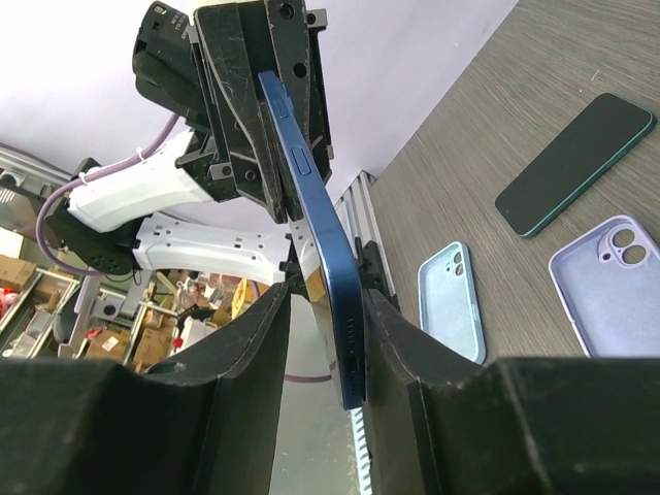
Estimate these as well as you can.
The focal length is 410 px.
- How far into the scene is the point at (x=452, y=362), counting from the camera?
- 7.7 cm
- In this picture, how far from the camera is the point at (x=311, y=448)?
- 58.2 cm
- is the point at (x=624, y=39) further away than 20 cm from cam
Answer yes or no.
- yes
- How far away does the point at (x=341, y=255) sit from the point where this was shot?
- 10.7 cm
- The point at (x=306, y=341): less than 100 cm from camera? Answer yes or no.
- yes
